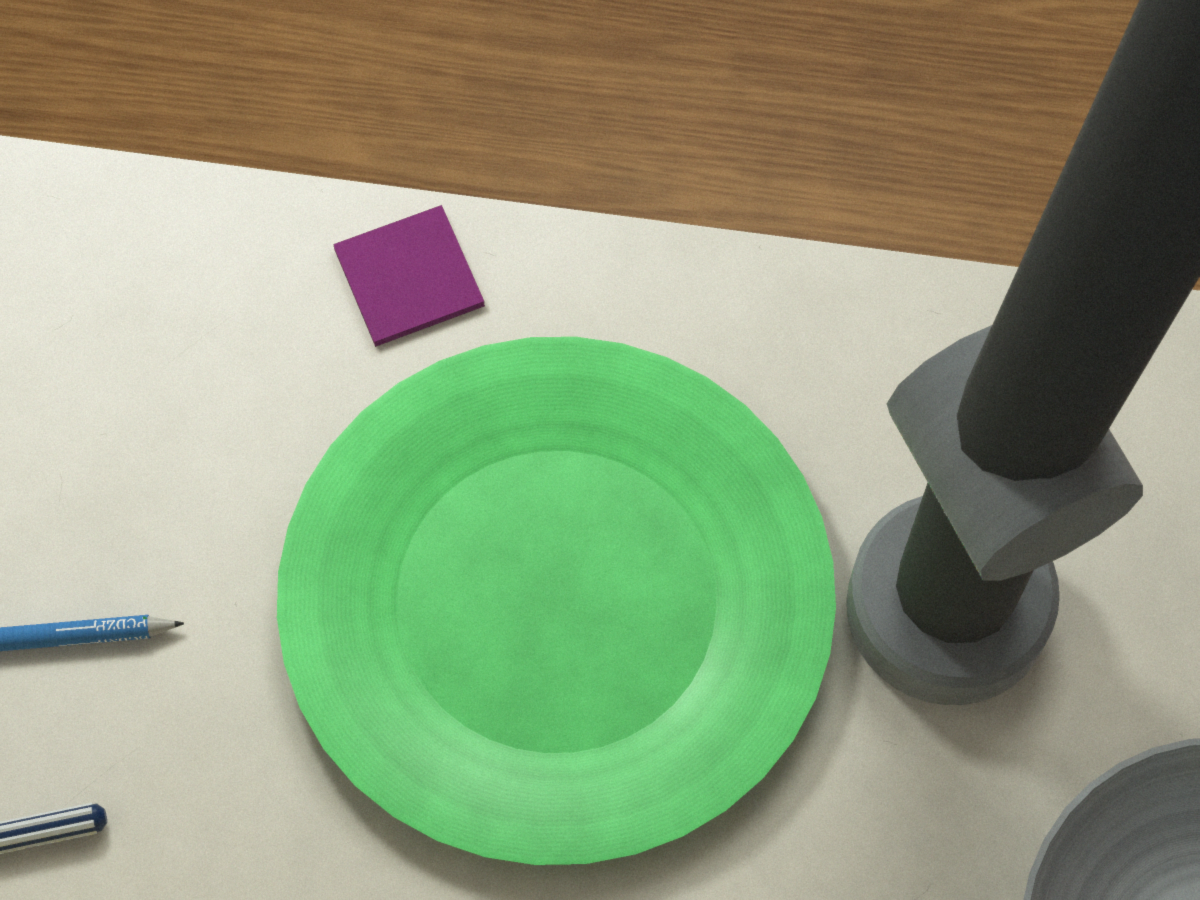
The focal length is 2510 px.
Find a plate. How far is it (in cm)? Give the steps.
Pixel: (556, 600)
Opposite edges: (277, 601), (835, 601)
Size in the image = 835 - 277 = 558 px
Actual size ~ 26.2 cm
Distance from the camera = focal length * actual size / size in the image = 2510 * 26.2 / 558 = 117.9 cm
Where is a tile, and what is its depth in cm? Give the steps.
Pixel: (408, 275)
Opposite edges: (354, 295), (463, 255)
Size in the image = sqrt((463 - 354)**2 + (295 - 255)**2) = 116 px
Actual size ~ 5.8 cm
Distance from the camera = focal length * actual size / size in the image = 2510 * 5.8 / 116 = 125.5 cm
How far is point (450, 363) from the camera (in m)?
1.221
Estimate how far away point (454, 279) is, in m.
1.250
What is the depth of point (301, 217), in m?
1.270
